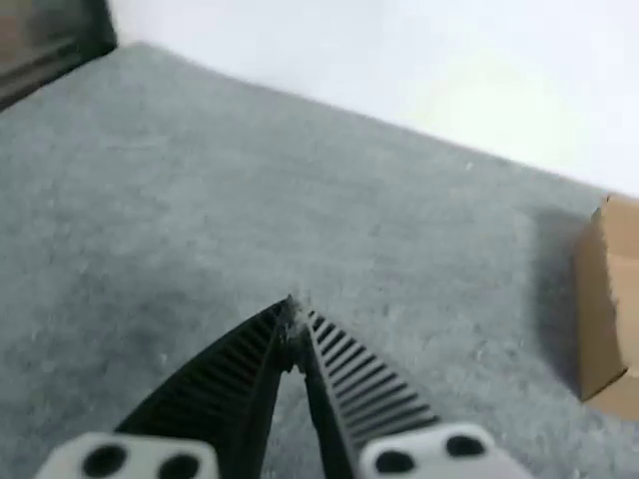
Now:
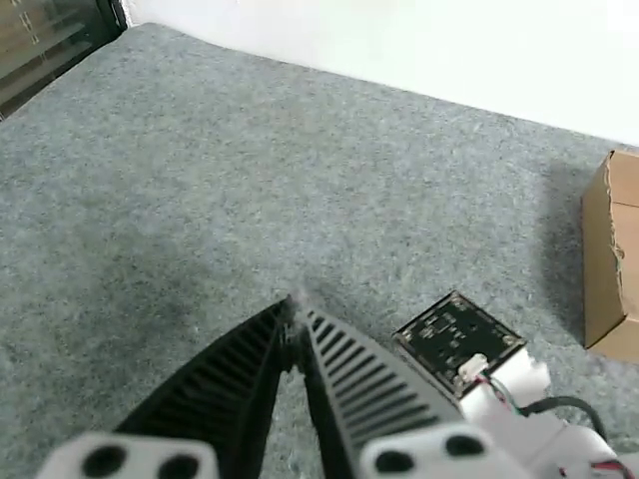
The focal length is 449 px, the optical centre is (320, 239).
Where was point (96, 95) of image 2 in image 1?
[81, 108]
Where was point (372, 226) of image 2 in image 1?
[362, 259]
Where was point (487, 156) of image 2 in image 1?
[480, 196]
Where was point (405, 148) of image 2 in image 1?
[400, 184]
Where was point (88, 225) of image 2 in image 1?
[57, 239]
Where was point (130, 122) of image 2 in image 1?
[111, 138]
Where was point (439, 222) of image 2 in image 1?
[431, 259]
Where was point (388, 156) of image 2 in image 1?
[382, 191]
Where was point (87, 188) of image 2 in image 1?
[59, 201]
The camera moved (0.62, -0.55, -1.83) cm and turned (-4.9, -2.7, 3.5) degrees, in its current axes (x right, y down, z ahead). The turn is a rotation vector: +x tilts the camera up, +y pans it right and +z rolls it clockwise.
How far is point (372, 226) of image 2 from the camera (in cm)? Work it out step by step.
In image 1: (362, 259)
Lens distortion: small
Corrected for the turn = (362, 259) rotated by (4.9, 2.7, -3.5) degrees = (383, 217)
Parallax in x = 383 − 372 = 11 px
Pixels from centre = 383 − 320 = 63 px
Depth = (focal length × move right − pixels from centre × move ahead) / parallax = (449 × 0.62 − 63 × (-1.83)) / 11 = (278.38 − (-115.29)) / 11 = 393.67 / 11 = 35.8 cm
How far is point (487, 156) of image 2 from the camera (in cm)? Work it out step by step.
In image 1: (480, 196)
Lens distortion: small
Corrected for the turn = (480, 196) rotated by (4.9, 2.7, -3.5) degrees = (502, 145)
Parallax in x = 502 − 487 = 15 px
Pixels from centre = 502 − 320 = 182 px
Depth = (focal length × move right − pixels from centre × move ahead) / parallax = (449 × 0.62 − 182 × (-1.83)) / 15 = (278.38 − (-333.06)) / 15 = 611.44 / 15 = 40.8 cm
